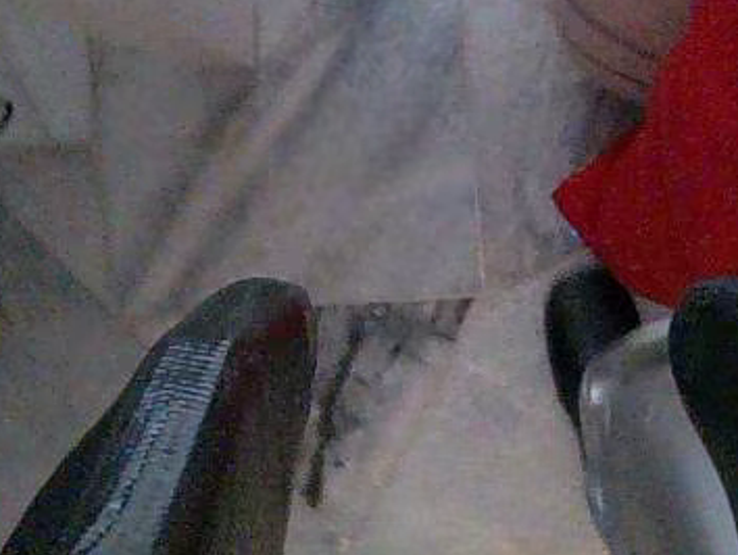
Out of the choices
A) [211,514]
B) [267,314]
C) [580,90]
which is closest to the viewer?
[211,514]

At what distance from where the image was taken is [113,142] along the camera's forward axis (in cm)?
67.0

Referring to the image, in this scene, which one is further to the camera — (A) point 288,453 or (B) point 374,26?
(B) point 374,26

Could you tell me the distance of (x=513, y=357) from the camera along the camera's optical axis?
0.628 m

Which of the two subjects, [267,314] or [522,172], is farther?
[522,172]

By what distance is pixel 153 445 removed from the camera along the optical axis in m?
0.067

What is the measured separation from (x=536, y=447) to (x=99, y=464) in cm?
59.5

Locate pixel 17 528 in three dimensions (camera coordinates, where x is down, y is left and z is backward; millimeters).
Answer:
(18, 26, -64)

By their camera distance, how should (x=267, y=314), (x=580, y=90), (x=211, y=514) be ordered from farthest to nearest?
(x=580, y=90) > (x=267, y=314) > (x=211, y=514)

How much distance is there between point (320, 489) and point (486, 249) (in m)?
0.229

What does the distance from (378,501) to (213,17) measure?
1.233 ft

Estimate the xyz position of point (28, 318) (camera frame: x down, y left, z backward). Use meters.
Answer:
(0.032, 0.274, -0.704)

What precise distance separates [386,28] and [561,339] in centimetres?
26.3

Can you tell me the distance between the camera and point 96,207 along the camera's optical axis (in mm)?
679

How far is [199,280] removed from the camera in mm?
669

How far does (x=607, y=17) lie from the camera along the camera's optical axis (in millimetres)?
428

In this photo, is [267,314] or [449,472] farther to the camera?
[449,472]

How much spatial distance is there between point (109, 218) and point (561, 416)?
1.258ft

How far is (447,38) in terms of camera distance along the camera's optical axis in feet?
2.011

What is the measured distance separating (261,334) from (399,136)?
1.830ft

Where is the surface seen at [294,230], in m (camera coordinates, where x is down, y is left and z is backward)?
(-0.036, 0.056, -0.650)

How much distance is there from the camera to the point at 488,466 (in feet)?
2.097

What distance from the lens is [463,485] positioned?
64.5 cm
